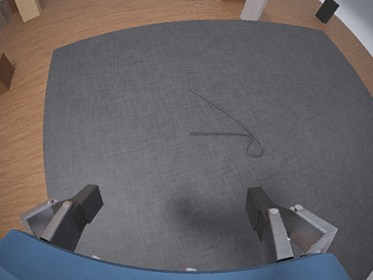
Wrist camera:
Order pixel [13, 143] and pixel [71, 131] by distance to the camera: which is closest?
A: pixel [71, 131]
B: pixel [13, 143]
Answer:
A
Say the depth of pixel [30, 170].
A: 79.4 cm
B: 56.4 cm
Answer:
A
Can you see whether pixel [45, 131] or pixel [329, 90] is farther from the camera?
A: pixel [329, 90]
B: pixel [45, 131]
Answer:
A
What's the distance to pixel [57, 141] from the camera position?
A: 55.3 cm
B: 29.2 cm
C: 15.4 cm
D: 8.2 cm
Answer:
B
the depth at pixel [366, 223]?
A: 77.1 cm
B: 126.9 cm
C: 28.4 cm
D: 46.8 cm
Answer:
C
